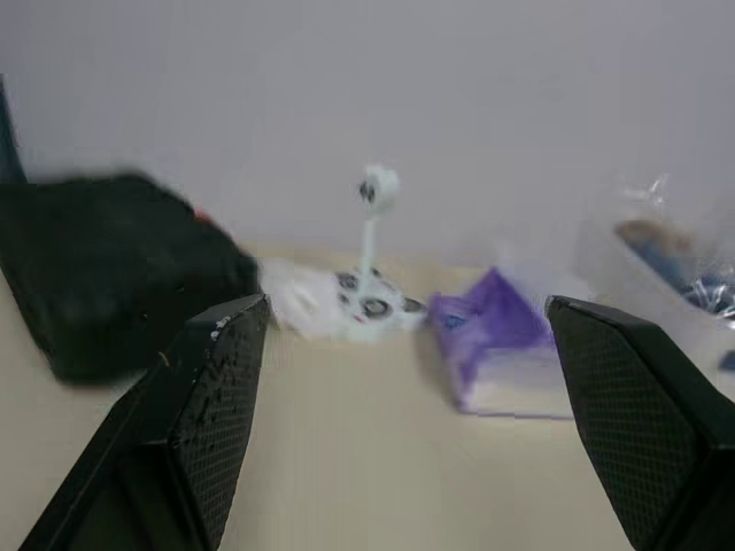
[INFO] distance from camera to the spot at pixel (594, 366): 0.08 m.
[INFO] the spot at pixel (207, 451) depth from viewpoint: 0.07 m.
[INFO] estimated 3D distance, the spot at pixel (594, 366) to the spot at pixel (208, 416): 0.07 m.
[INFO] camera-to-spot at pixel (214, 451) distance: 0.07 m.
[INFO] the spot at pixel (208, 416) camera distance: 0.07 m.
[INFO] the spot at pixel (254, 401) camera range: 0.09 m.
